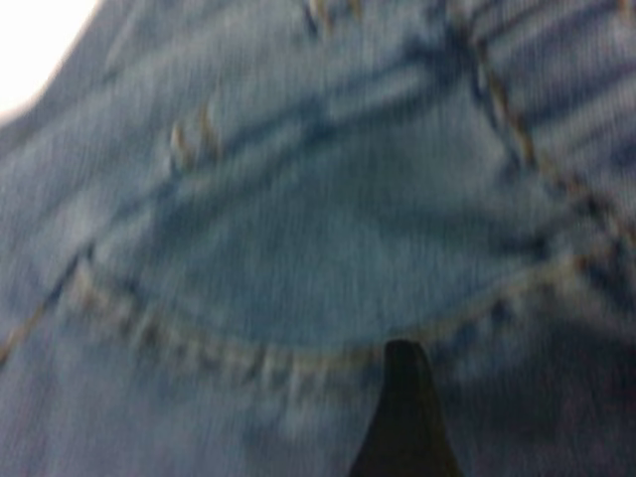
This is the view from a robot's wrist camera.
Determine whether the spot at pixel (2, 40) is positioned at a distance of less than 40 cm from the camera. Reply YES or NO.
Answer:
YES
Please tell me the depth of the spot at pixel (386, 405) as seen from the camera. A rough figure will do. Tell me briefly.
Answer:
Its depth is about 10 cm.
Estimate depth: the spot at pixel (415, 462). A rough figure will do. Tell me briefly.
Answer:
The spot at pixel (415, 462) sits about 8 cm away.
What distance is the spot at pixel (421, 457) from the camera at? A rough figure will do. Tell me briefly.
Answer:
Maybe 8 cm.
In the actual world, the spot at pixel (415, 462) is how far from the spot at pixel (397, 368)? A rough figure will do. Tell me briefly.
Answer:
They're about 3 cm apart.
